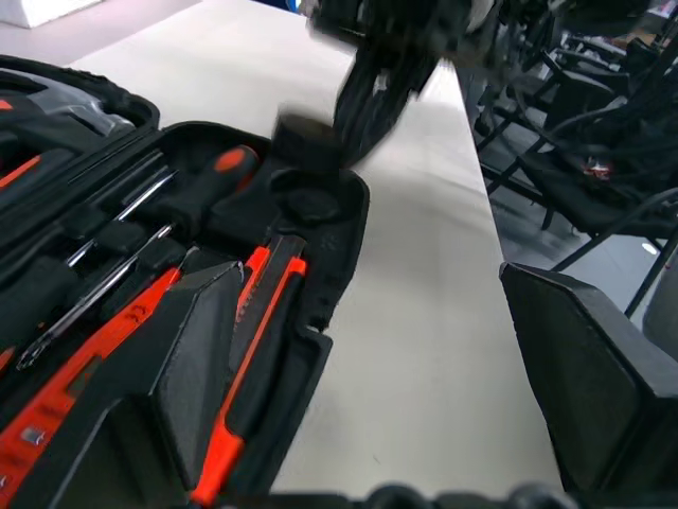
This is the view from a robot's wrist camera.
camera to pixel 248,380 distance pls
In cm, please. 15.9 cm.
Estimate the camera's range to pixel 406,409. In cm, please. 17.4 cm.
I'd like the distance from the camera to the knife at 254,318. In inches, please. 7.1 in.
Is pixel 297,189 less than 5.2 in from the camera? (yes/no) No.
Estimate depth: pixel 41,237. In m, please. 0.173 m.
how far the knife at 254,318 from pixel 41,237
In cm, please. 9.5 cm.
